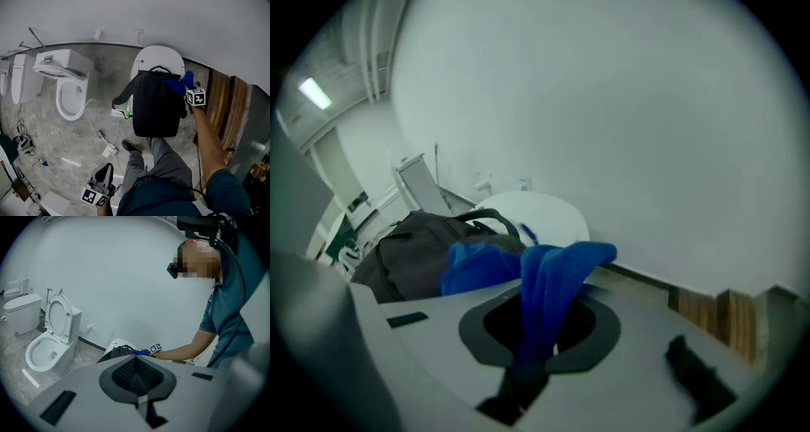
Say whether the spot at (645, 255) is located less than 30 cm from the camera that shot this. -> No
At what distance from the camera does the spot at (585, 215) appear? -> 51.4 cm
In this image, which is closer: the spot at (558, 170) or the spot at (592, 170)? -> The spot at (592, 170)
Is the spot at (564, 152) less than 84 cm from the camera? -> Yes
From this vantage point, how far off is the spot at (460, 169)? -> 88.1 cm
How far is the spot at (558, 170) to the spot at (645, 255)? -> 52.5 cm
